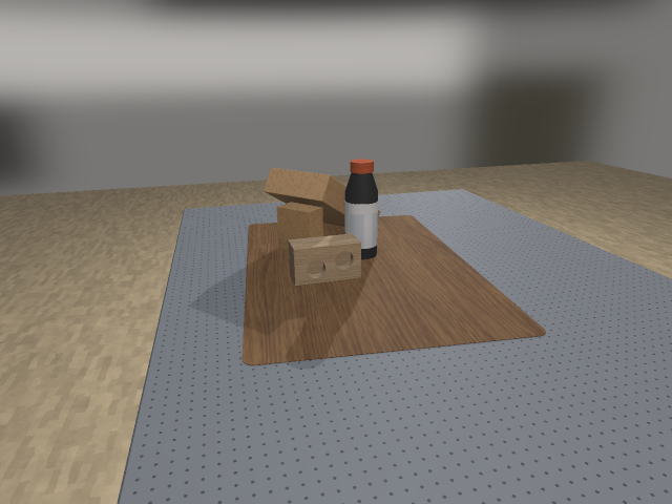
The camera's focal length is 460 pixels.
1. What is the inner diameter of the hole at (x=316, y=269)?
0.023m
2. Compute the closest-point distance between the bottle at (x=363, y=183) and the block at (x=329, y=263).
0.029m
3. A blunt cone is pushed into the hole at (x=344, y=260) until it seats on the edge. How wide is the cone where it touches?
0.023m
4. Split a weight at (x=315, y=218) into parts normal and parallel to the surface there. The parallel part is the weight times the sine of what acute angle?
90°
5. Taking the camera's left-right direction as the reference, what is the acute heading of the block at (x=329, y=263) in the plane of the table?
16°
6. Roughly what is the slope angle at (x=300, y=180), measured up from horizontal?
60°
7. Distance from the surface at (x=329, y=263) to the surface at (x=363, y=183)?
0.115m
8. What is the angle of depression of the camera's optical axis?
21°
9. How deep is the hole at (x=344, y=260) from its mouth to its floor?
0.012m
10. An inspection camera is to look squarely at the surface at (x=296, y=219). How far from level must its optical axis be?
0°
